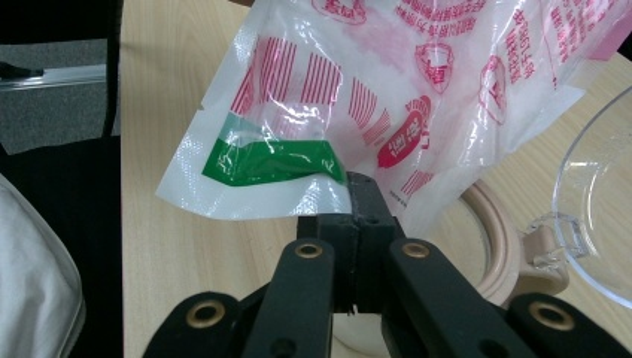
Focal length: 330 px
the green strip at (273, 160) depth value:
0.096 metres
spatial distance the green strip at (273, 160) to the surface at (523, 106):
0.104 metres
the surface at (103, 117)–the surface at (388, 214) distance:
1.206 metres
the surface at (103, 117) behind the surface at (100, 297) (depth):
0.783 metres
